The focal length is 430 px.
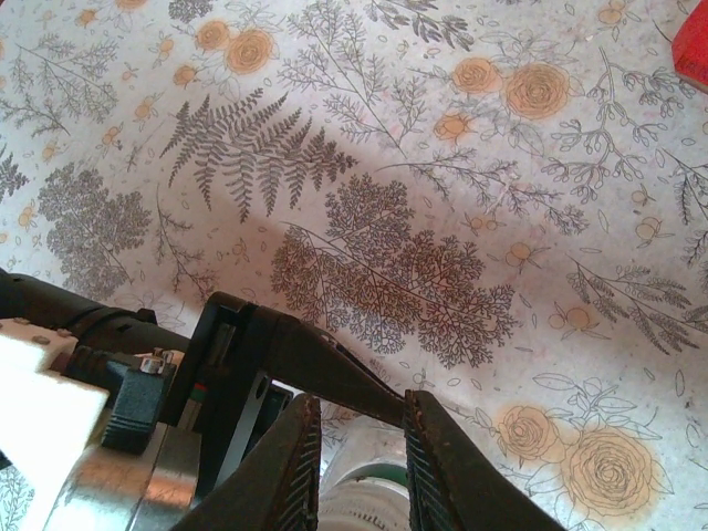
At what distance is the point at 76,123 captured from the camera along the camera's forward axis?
363 millimetres

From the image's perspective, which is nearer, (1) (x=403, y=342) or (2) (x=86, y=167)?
(1) (x=403, y=342)

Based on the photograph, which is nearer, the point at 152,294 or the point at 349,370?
the point at 349,370

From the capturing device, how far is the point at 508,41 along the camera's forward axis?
0.921 ft

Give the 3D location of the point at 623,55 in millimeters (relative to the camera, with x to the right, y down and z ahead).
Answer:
(163, -130, 259)

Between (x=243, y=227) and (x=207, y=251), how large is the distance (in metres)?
0.031

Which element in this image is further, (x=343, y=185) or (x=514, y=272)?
(x=343, y=185)

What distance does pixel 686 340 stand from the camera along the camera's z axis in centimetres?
21.8

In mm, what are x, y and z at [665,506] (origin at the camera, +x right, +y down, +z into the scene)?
(148, 113, 205)

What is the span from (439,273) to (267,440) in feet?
0.654

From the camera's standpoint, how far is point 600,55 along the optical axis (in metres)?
0.263

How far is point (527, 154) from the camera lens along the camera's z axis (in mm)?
260

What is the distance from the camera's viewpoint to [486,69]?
0.280 metres

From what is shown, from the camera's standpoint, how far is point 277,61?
1.064 feet

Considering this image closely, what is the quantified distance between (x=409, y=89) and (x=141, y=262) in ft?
0.746

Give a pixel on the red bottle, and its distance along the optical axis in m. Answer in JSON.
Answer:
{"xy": [691, 50], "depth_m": 0.226}

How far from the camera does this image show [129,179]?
334mm

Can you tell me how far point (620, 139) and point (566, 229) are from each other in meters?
0.063
